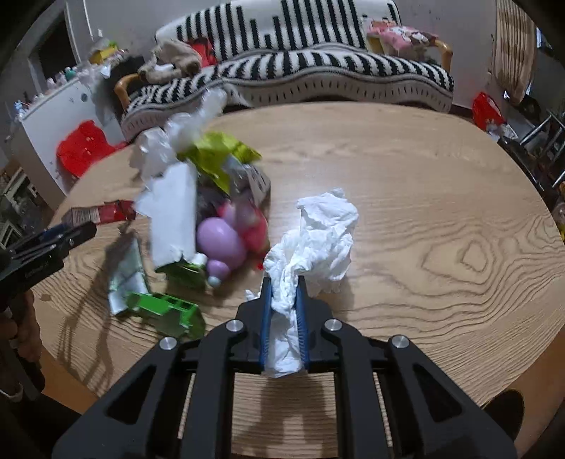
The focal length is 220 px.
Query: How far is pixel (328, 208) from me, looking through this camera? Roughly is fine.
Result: Approximately 145 mm.
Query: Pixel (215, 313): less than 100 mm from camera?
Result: No
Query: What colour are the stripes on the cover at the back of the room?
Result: They are black and white.
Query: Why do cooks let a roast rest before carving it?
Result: Resting helps the meat hold on to its juices when it is cut.
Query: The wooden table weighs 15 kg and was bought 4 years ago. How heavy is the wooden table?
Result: The wooden table weighs 15 kg.
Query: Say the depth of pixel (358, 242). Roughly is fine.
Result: Looks like 196 mm.
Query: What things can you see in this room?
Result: I can see a wooden table with a pile of wrappers, toys and other small items, a crumpled white tissue, a striped couch, some red bags and black gripper arms.
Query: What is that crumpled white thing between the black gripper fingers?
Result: A crumpled tissue
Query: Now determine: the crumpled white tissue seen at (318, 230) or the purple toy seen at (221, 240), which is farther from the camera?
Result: The purple toy is the more distant one.
